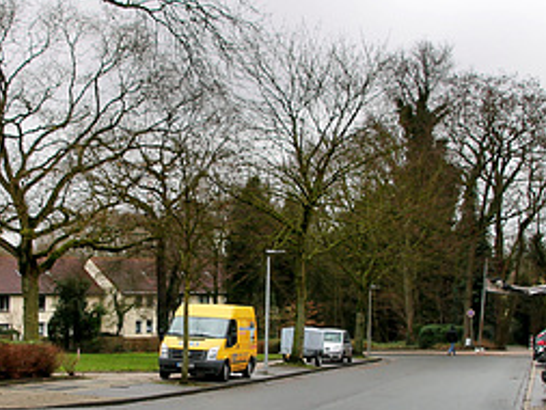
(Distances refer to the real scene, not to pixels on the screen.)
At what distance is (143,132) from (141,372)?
32.4ft

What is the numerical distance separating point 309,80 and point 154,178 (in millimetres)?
8683

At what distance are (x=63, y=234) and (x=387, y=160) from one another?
15.1 m

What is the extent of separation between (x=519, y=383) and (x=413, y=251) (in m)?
27.4

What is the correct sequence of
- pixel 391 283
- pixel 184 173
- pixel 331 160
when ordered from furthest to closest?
pixel 391 283, pixel 331 160, pixel 184 173

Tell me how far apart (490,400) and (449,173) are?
35106 millimetres

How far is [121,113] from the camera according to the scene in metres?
40.6

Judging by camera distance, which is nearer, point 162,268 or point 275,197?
point 275,197

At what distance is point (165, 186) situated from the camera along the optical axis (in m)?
39.1

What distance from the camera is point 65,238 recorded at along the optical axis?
4060cm

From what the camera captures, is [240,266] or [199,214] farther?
[240,266]

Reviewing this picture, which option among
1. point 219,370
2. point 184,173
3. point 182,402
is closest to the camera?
point 182,402

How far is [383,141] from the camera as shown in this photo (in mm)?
44735

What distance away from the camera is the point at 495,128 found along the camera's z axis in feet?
197

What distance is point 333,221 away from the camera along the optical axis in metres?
45.6

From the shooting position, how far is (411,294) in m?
70.5

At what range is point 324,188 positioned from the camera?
43.7 metres

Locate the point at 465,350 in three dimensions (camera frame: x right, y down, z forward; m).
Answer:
(12.86, 9.82, 67.44)

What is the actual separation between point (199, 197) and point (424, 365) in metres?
15.8

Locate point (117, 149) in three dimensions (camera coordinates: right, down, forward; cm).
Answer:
(-618, -217, 3954)

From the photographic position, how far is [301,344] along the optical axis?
1732 inches

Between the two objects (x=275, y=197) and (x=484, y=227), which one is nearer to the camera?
(x=275, y=197)

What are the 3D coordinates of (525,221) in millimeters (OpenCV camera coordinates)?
(15421, 1047, 62234)
